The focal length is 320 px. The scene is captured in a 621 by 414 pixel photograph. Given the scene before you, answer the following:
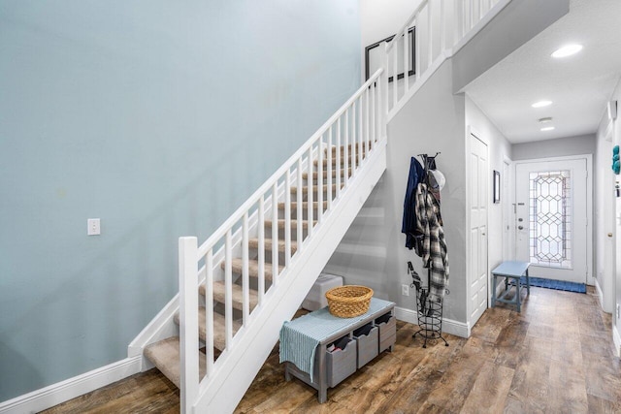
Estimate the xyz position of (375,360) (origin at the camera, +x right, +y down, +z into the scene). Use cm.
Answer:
(52, 124, 257)

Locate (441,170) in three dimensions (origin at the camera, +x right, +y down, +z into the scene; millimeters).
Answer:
(1264, -357, 3084)

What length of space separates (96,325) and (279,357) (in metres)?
1.31

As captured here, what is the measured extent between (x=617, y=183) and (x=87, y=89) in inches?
166

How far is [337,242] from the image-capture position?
270 centimetres

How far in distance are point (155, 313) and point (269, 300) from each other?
3.40 ft

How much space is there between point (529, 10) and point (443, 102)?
3.45 ft

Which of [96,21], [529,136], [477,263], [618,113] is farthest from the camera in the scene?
[529,136]

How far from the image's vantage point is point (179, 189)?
265cm

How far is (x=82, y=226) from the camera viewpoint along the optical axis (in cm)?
215

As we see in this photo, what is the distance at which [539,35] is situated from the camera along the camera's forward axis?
6.56 ft

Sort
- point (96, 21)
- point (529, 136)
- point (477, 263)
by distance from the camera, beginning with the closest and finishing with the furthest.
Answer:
1. point (96, 21)
2. point (477, 263)
3. point (529, 136)

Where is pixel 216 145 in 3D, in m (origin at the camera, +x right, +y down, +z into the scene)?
(-0.86, -0.56, 2.93)

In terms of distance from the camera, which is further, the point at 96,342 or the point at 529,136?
the point at 529,136

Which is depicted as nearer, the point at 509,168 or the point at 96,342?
the point at 96,342

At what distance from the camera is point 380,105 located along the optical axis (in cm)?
341

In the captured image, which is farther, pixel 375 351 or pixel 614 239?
pixel 614 239

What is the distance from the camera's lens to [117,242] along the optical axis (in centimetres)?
230

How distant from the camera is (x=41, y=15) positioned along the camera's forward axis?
1.99 metres

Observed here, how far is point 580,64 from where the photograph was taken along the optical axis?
2.36 meters

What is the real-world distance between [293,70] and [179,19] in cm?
140

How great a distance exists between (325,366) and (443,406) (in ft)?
2.51

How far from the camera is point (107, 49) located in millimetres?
2258
